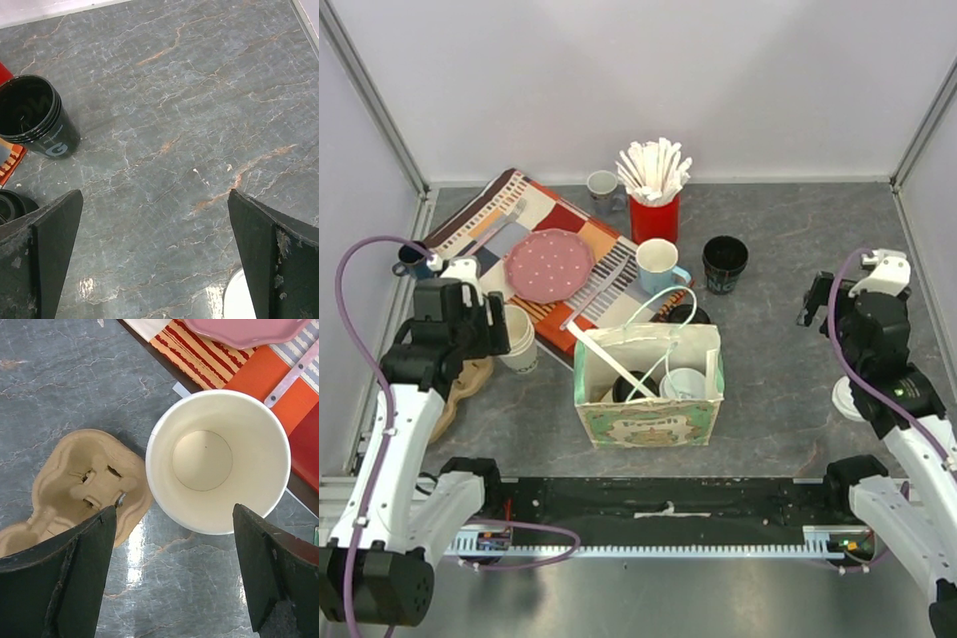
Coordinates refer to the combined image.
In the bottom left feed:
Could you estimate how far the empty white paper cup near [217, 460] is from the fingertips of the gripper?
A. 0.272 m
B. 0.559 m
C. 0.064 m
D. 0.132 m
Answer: D. 0.132 m
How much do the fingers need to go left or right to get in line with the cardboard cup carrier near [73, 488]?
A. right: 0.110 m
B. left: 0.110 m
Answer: B. left: 0.110 m
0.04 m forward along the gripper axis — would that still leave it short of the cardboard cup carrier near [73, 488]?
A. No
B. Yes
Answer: B. Yes
